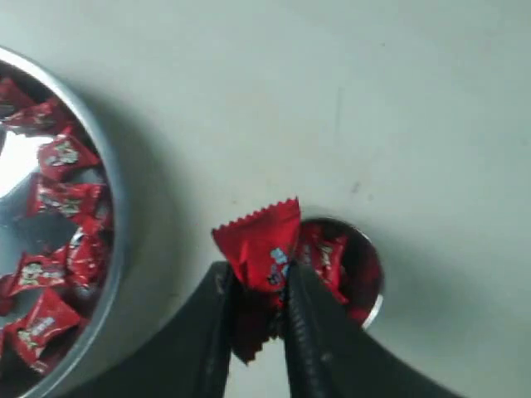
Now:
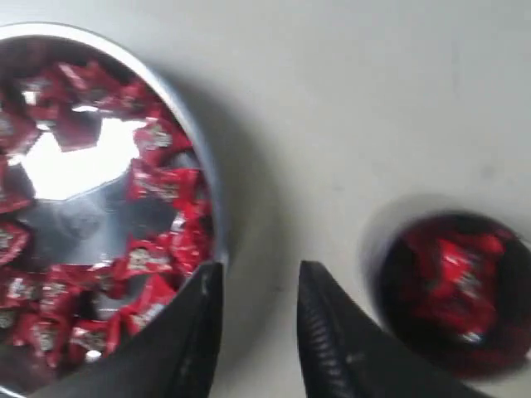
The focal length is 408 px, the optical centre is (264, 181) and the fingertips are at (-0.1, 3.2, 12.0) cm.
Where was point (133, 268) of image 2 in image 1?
[24, 283]
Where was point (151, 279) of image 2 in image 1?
[43, 293]
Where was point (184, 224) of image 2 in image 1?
[83, 238]
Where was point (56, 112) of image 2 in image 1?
out of view
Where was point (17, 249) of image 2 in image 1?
out of view
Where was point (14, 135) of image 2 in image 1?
out of view
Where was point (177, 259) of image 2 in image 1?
[72, 273]
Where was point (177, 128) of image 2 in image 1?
[87, 145]
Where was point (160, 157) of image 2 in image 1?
[65, 173]
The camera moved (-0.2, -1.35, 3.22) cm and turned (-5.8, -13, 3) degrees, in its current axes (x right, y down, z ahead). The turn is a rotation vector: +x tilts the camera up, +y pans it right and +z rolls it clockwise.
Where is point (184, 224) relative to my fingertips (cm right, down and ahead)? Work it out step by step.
Match in image 1: (83, 238)
Lens distortion: small
Corrected for the turn = (83, 238) rotated by (5.8, 13, -3) degrees = (188, 200)
Disparity in y = 200 − 224 = -24 px
Pixels from centre = 200 − 181 = 19 px
Depth = (focal length × move down − pixels from centre × move ahead) / disparity = (408 × (-1.35) − 19 × 3.22) / (-24) = (-550.8 − 61.18) / (-24) = -611.98 / (-24) = 25.5 cm
Right of the camera = (x − centre x) × depth / focal length = (184 − 264) × 25.5 / 408 = -5.0 cm
Down from the camera = (y − centre y) × depth / focal length = (224 − 181) × 25.5 / 408 = 2.7 cm
Offset = (right, down, depth) − fingertips = (-5.0, 2.7, 25.5) − (-0.1, 3.2, 12.0) = (-4.9, -0.5, 13.5) cm
Between the fingers? no
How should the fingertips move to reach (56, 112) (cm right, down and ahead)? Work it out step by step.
Match in image 1: out of view, so can't triangulate
Depth by eye ≈ 26.1 cm
Right of the camera = (x − centre x) × depth / focal length = (56 − 264) × 26.1 / 408 = -13.3 cm
Down from the camera = (y − centre y) × depth / focal length = (112 − 181) × 26.1 / 408 = -4.4 cm
Offset = (right, down, depth) − fingertips = (-13.3, -4.4, 26.1) − (-0.1, 3.2, 12.0) = (-13.2, -7.6, 14.1) cm
Between the fingers? no
